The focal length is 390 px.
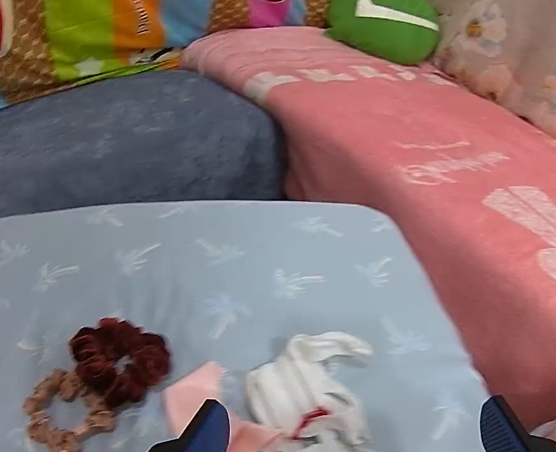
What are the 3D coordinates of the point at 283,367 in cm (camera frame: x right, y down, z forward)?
(0.3, 11.1, 29.6)

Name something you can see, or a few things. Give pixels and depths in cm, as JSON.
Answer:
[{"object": "pale blue cushion", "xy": [284, 276], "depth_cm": 38.8}]

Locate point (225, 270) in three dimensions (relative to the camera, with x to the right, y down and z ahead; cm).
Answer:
(-5.2, 4.3, 38.5)

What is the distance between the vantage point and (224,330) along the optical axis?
1.075ft

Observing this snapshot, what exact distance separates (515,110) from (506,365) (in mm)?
848

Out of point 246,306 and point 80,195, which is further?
point 80,195

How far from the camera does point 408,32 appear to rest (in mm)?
1034

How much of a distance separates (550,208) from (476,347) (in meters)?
0.272

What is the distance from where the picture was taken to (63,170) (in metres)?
0.534

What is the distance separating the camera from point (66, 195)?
0.526 metres

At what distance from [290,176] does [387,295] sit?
1.465 ft

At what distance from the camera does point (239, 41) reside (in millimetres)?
910

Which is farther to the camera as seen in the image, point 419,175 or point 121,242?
point 419,175

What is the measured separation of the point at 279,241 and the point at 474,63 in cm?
93.9

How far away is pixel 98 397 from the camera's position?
0.248m

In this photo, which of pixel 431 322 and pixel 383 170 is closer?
pixel 431 322

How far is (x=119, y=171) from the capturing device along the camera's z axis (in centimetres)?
58.3

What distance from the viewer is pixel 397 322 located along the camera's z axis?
35.6 centimetres
